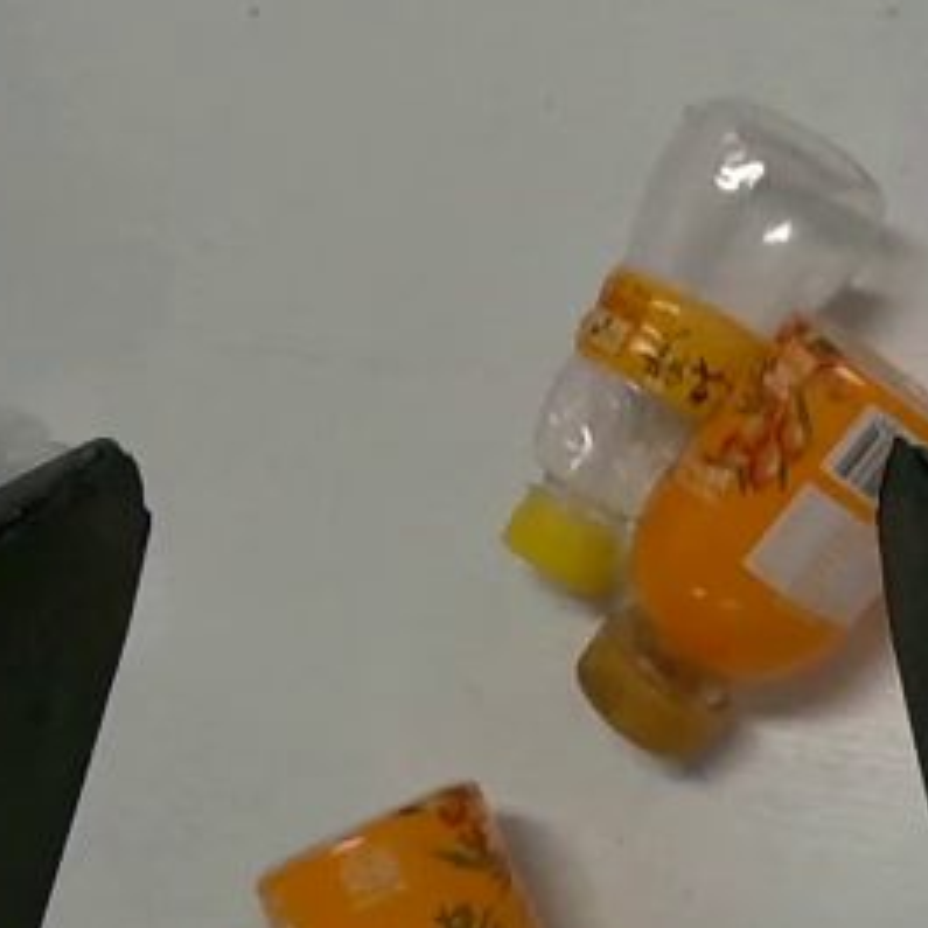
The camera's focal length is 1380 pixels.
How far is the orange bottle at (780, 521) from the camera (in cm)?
36.1
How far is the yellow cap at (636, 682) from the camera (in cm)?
35.8
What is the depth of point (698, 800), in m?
0.379
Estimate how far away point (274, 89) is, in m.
0.546
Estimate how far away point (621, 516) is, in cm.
39.3
